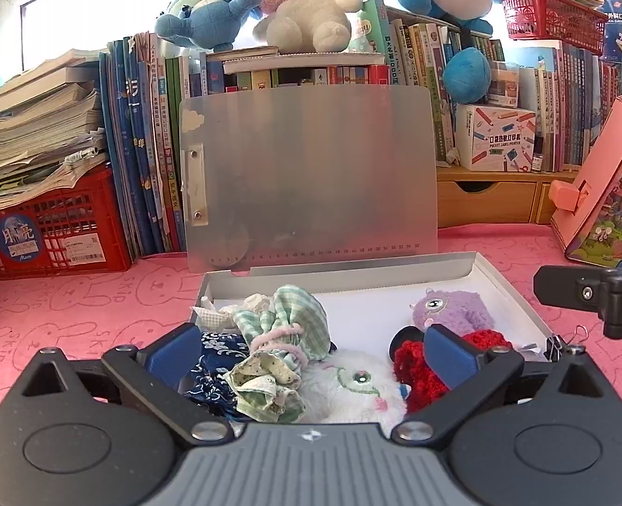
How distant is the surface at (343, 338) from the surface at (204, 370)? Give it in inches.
About 5.1 in, straight-line.
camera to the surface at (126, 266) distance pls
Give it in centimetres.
41.7 cm.
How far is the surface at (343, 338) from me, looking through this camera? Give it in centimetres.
29.9 cm or so.
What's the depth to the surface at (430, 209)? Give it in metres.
The depth is 0.419 m.
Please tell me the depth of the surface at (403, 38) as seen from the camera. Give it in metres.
Estimated at 0.411 m.
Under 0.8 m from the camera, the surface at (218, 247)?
yes
